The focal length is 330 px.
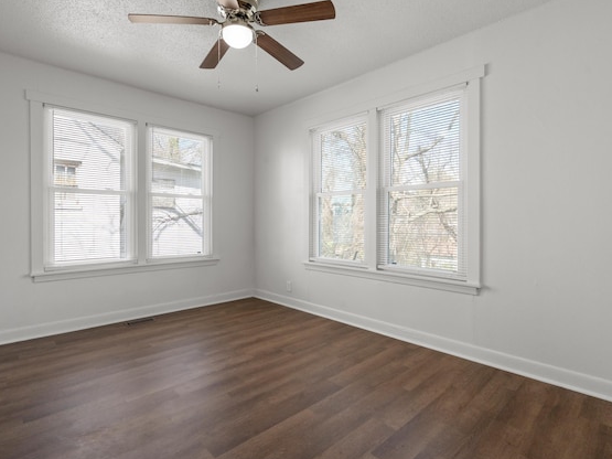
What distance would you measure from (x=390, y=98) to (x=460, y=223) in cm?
145

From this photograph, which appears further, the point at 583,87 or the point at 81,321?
the point at 81,321

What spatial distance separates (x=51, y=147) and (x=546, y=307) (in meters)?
4.83

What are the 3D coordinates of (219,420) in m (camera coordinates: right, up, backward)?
(-0.51, -1.14, -1.97)

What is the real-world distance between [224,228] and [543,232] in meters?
3.78

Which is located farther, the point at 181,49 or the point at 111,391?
the point at 181,49

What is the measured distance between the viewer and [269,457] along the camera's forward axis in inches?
65.8

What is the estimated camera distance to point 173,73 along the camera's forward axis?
360cm

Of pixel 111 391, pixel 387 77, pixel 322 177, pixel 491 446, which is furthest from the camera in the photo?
pixel 322 177

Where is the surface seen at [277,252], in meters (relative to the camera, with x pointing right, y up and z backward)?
(-0.42, -0.33, -4.87)

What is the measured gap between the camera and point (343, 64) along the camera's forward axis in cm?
347

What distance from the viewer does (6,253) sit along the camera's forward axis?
10.4 feet

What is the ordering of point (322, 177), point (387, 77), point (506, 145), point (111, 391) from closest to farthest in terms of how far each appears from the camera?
1. point (111, 391)
2. point (506, 145)
3. point (387, 77)
4. point (322, 177)

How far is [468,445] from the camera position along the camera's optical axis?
5.94 ft

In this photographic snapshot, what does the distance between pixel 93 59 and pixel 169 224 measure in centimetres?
200

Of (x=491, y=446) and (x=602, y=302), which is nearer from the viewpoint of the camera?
(x=491, y=446)

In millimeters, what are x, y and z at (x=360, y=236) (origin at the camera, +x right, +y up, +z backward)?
(624, -83, -3897)

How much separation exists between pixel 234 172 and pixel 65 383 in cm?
334

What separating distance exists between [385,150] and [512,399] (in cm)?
246

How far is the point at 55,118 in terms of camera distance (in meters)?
3.48

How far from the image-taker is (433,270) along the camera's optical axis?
3.24 meters

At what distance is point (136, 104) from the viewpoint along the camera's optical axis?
4.00 meters

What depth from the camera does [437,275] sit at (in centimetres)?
319
